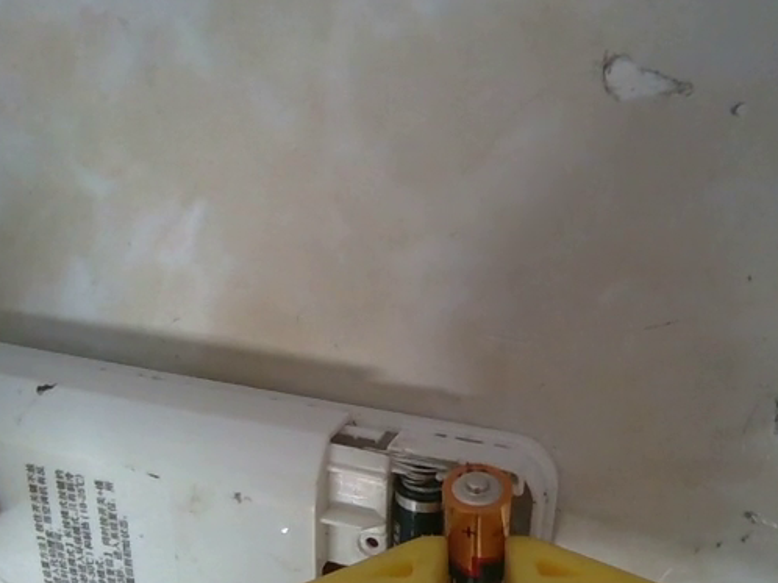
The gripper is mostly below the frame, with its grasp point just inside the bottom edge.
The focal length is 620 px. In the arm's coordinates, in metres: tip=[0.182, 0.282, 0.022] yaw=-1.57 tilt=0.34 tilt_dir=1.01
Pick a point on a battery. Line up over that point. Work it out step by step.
Battery: at (475, 491)
Going straight down, the gripper lands at: (477, 567)
Gap right in the picture ≈ 0.000 m
Gap up in the picture ≈ 0.013 m
Picture right, in the arm's axes = (cos(yaw), sin(yaw)) = (cos(-1.57), sin(-1.57)) = (0.001, -1.000)
Picture up, in the arm's axes = (-sin(yaw), cos(yaw)) = (1.000, 0.001)
Move = gap right × picture right + gap up × picture up = 0.000 × (0.001, -1.000) + 0.013 × (1.000, 0.001) = (0.013, 0.000) m
New position = tip + move = (0.182, 0.282) + (0.013, 0.000) = (0.195, 0.282) m
Distance to move = √(0.013² + 0.000²) = 0.013 m
Lined up before the move (within 0.02 m)? 0.013 < 0.02, so yes
